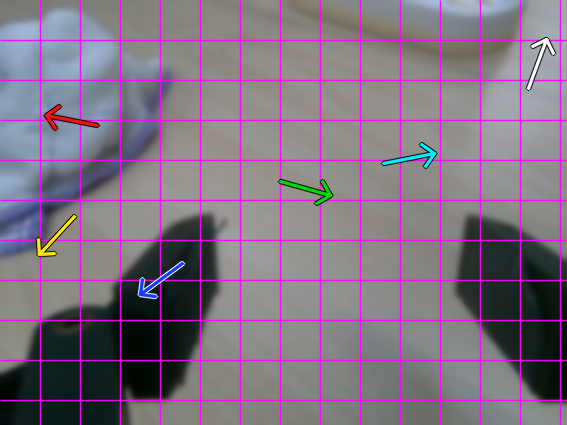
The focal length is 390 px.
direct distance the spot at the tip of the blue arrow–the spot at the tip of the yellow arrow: 14.8 cm
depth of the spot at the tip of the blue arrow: 6.5 cm
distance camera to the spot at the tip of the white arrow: 22.4 cm
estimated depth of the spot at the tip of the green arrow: 17.8 cm
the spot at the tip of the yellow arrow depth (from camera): 18.3 cm
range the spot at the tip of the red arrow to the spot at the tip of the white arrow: 28.0 cm
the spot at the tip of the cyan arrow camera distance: 18.3 cm
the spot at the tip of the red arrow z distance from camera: 18.7 cm
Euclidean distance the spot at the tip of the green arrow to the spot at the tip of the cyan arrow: 5.6 cm
